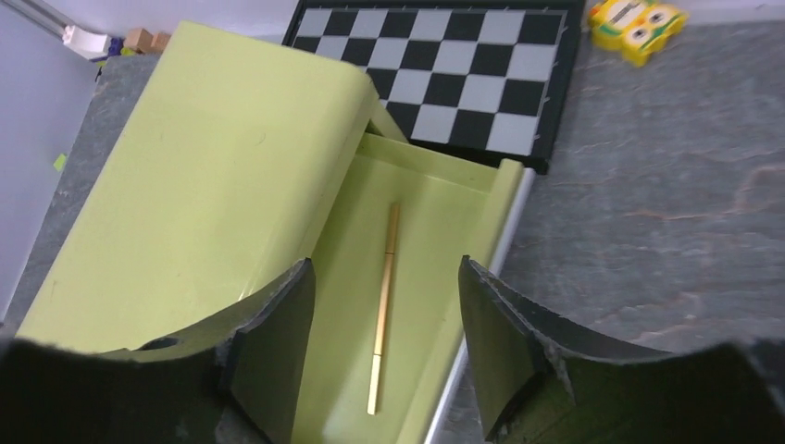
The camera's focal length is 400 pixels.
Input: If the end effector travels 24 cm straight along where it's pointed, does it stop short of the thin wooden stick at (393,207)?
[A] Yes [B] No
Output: B
